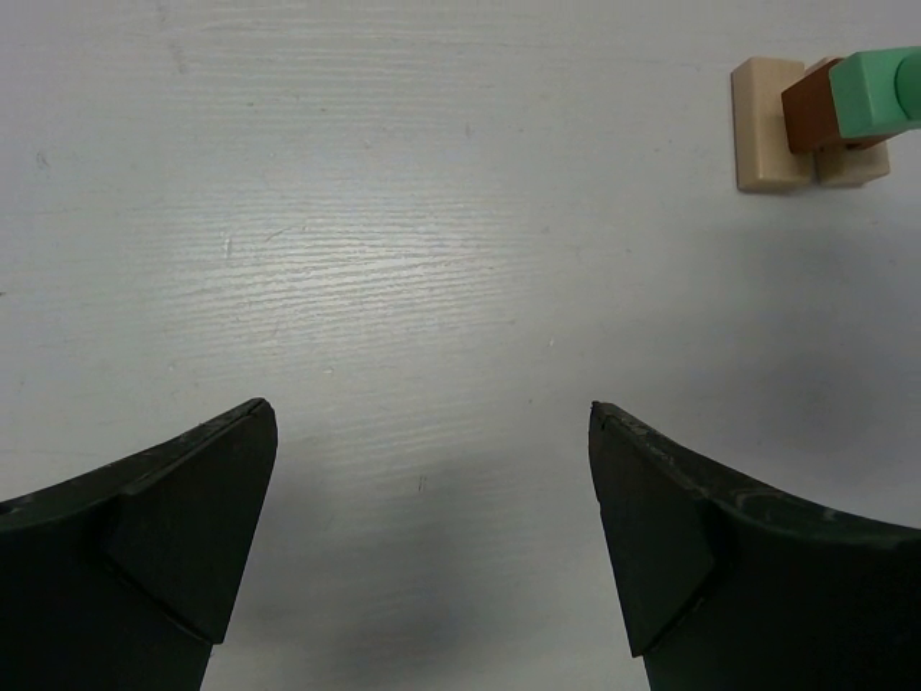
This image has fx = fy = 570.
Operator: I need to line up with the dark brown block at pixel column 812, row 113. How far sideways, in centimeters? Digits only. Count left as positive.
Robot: -16.5
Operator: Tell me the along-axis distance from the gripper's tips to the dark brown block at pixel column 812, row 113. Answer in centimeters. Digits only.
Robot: 15.8
